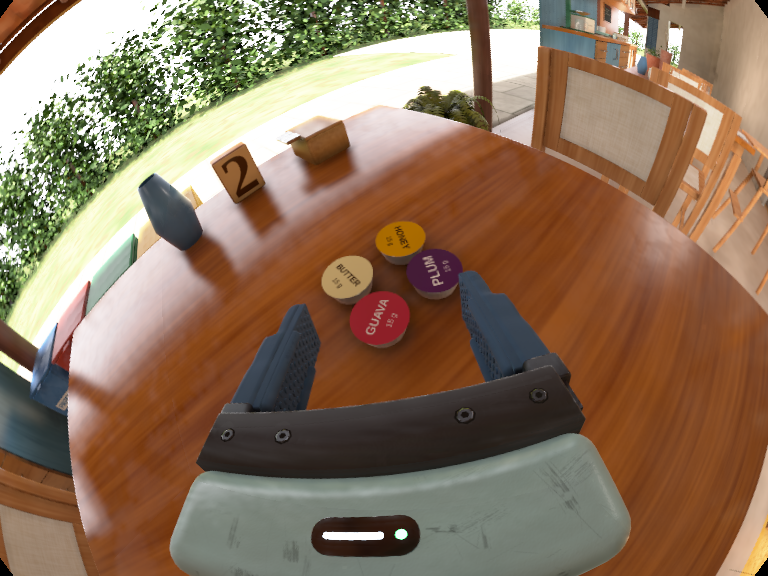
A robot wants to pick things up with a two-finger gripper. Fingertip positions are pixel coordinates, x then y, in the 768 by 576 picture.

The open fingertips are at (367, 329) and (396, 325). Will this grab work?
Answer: No

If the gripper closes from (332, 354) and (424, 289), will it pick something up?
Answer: No

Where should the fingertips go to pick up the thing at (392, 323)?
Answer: [[332, 339], [434, 313]]

